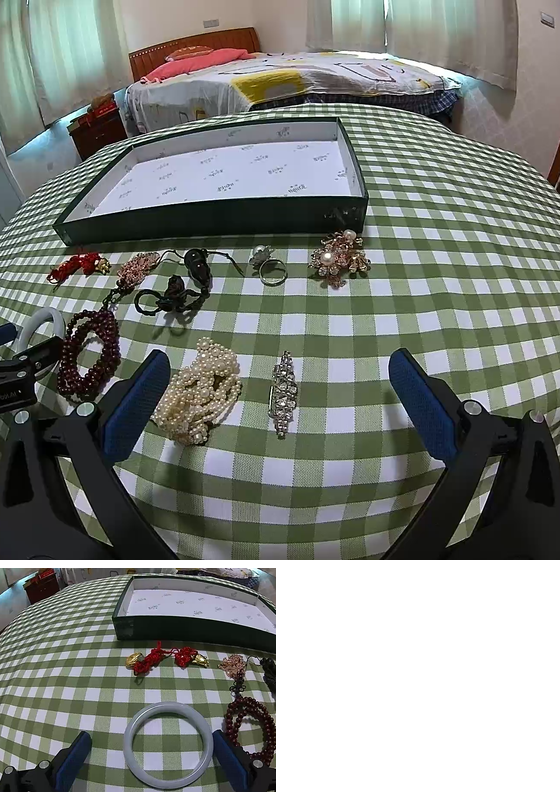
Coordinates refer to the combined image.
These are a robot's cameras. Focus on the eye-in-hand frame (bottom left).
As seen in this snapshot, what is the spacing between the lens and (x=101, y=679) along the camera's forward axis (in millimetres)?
149

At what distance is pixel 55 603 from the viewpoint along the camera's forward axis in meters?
0.329

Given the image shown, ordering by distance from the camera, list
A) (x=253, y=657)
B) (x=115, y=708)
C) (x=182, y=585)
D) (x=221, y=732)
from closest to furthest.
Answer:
(x=221, y=732) → (x=115, y=708) → (x=253, y=657) → (x=182, y=585)

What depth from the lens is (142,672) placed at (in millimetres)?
149

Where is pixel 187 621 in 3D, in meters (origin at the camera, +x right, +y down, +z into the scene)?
(0.053, -0.065, 0.149)

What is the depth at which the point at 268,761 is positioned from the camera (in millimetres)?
73

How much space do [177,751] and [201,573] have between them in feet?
2.711

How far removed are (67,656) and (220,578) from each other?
1.001 meters

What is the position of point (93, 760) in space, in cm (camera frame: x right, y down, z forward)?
(-3.6, 6.2, 10.1)

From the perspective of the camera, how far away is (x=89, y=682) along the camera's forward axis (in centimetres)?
14.7

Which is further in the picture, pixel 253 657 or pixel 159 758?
pixel 253 657

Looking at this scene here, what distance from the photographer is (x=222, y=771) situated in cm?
8.5

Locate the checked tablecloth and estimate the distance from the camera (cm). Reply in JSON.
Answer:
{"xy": [52, 679], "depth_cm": 15.5}

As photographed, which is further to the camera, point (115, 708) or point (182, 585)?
point (182, 585)

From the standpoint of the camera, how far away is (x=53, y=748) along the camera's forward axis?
0.108 metres

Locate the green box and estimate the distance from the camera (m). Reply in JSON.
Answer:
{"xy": [198, 631], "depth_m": 0.158}

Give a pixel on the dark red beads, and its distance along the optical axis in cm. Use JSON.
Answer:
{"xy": [256, 730], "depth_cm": 10.0}

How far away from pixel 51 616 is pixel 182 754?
34.8 centimetres

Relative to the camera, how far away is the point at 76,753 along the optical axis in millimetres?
84

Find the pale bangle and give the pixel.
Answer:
[168,745]

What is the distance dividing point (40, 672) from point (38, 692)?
0.106 feet
